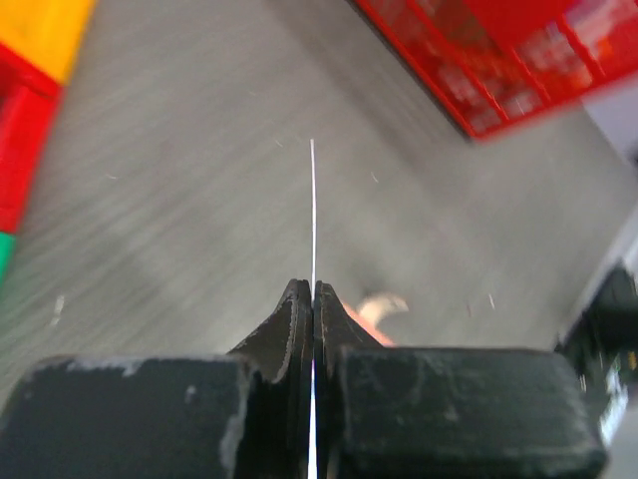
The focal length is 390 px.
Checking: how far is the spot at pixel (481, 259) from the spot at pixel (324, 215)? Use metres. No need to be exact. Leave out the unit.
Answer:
0.20
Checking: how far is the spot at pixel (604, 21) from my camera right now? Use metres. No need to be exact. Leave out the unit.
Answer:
0.30
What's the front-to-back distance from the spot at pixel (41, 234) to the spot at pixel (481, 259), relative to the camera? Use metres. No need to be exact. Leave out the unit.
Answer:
0.15
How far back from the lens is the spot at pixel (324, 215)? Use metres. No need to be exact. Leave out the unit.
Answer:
0.39
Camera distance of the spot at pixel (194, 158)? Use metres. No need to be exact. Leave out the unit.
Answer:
0.35
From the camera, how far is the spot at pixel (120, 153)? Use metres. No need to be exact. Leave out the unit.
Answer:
0.33
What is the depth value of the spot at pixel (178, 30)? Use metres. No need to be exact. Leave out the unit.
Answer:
0.37
